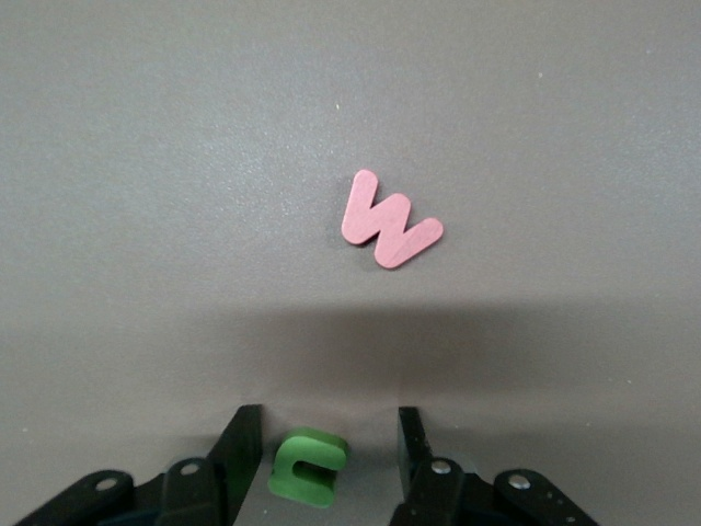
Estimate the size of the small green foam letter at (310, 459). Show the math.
Actual span: about 2.5 cm
Edges: (298, 501), (319, 431)
Span in pixels = sqrt((319 - 298)^2 + (501 - 431)^2) = 73 px
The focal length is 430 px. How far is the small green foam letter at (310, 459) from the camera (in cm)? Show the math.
Distance from the camera = focal length * actual span / span in pixels = 430 * 2.5 / 73 = 14.7 cm
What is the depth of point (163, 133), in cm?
15.0
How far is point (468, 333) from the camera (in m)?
0.15
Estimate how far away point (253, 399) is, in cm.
15.4
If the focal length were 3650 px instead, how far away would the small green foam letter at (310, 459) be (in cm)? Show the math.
Distance from the camera = focal length * actual span / span in pixels = 3650 * 2.5 / 73 = 125.0 cm
